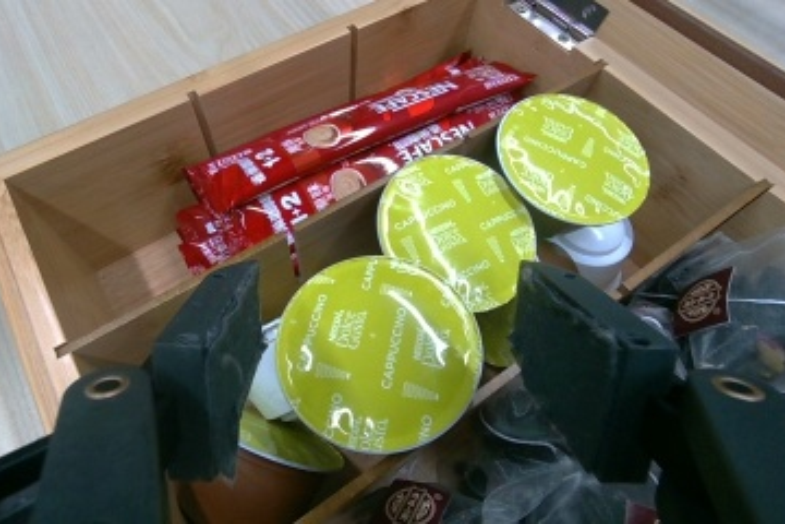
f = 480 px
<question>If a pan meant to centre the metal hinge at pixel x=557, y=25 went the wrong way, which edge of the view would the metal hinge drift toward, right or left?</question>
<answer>right</answer>
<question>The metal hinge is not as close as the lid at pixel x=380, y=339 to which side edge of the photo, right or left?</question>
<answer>left</answer>
